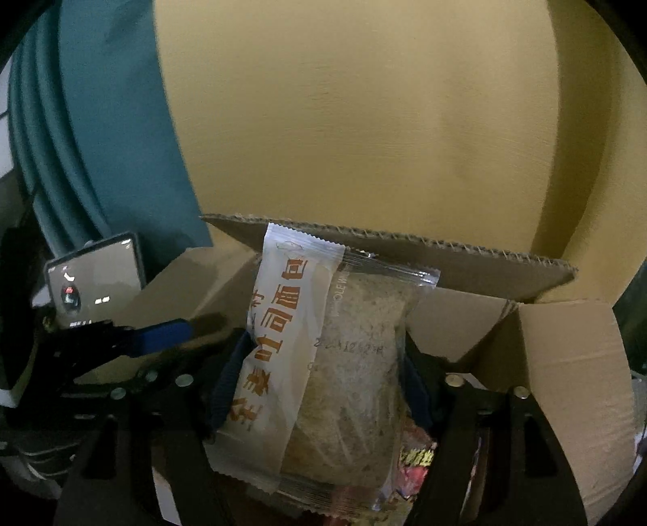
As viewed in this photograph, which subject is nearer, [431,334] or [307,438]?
[307,438]

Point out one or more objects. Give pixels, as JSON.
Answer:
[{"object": "box", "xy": [566, 364]}, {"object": "tablet", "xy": [93, 279]}]

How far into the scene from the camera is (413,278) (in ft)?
0.410

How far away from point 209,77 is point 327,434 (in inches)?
9.46

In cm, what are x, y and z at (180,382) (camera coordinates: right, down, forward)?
(-4.9, 4.1, 7.0)

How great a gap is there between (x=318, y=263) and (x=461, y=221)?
0.140 metres

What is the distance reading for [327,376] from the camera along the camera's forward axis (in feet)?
0.297

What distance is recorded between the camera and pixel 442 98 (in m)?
0.128

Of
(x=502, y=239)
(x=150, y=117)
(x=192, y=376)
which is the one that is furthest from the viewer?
(x=150, y=117)

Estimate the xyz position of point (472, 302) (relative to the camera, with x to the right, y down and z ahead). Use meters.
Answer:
(0.144, 0.036, 0.202)

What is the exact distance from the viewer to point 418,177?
169 mm

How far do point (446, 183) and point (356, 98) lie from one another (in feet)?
0.308

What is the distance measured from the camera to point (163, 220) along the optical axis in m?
0.295

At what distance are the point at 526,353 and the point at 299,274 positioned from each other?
0.607 ft

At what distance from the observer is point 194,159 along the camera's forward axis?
20.4cm

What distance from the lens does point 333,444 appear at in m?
0.081

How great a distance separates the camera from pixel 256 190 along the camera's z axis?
0.211 m

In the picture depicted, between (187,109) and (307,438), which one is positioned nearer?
(307,438)
